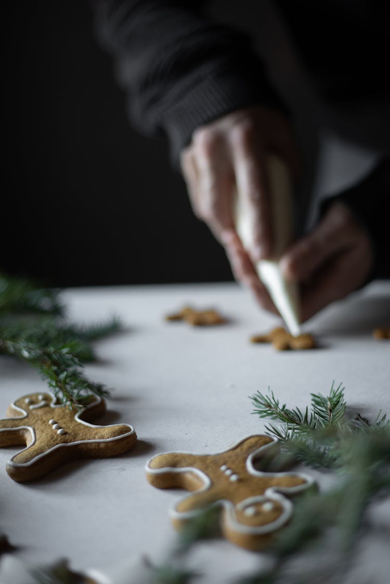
Question: In the actual world, the piping bag at x=281, y=242 is how far from the ribbed sweater cuff at x=212, y=105?
[a] 55 millimetres
[b] 140 millimetres
[c] 34 millimetres
[d] 88 millimetres
Answer: [b]

Question: What's the end-to-end length of the ribbed sweater cuff at x=212, y=105?
[a] 68 millimetres
[b] 100 millimetres
Answer: [b]

